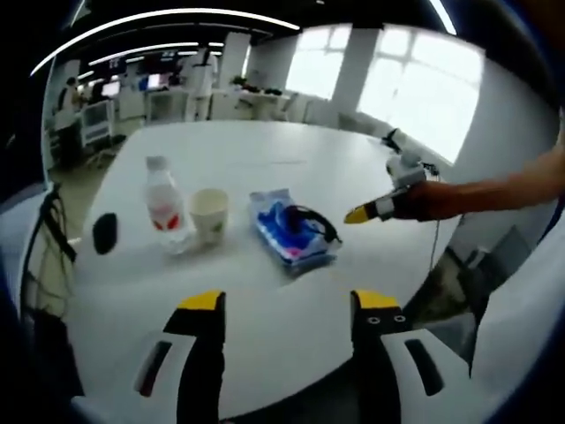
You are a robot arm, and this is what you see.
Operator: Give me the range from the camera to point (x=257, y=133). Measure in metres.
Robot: 0.87 m.
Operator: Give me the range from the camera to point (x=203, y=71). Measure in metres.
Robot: 1.88 m.
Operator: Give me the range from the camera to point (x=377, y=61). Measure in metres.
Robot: 2.03 m.
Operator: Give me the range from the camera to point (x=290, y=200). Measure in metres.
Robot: 0.45 m.
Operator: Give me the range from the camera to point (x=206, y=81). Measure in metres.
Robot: 2.02 m.
